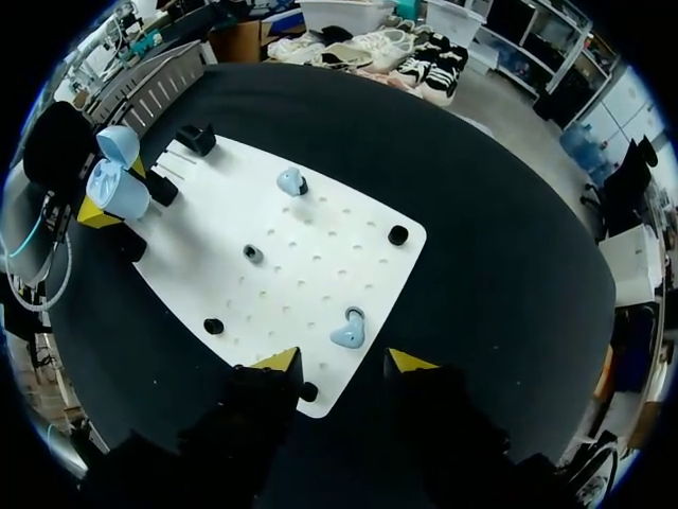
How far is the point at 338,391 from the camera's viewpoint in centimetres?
13.3

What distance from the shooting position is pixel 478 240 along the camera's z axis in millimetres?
163

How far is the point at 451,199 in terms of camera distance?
17.0cm

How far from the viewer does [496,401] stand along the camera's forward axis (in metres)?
0.14

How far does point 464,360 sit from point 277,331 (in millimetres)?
141

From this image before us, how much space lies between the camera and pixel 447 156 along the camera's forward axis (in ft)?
0.59

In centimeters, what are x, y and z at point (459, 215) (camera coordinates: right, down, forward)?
(9.7, -4.2, 16.7)

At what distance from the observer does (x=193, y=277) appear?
14.9cm

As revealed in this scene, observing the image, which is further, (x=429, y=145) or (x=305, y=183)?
(x=429, y=145)

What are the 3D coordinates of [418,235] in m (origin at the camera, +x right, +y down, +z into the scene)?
(0.054, -0.022, 0.155)

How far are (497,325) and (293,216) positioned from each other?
18.4 cm

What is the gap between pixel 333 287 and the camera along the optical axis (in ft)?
0.48

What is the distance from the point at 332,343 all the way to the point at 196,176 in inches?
7.57

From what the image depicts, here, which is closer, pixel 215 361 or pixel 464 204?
pixel 215 361

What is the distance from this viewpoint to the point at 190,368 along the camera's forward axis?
0.14m

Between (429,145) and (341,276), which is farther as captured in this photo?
(429,145)

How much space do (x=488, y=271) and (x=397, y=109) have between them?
7.39 inches
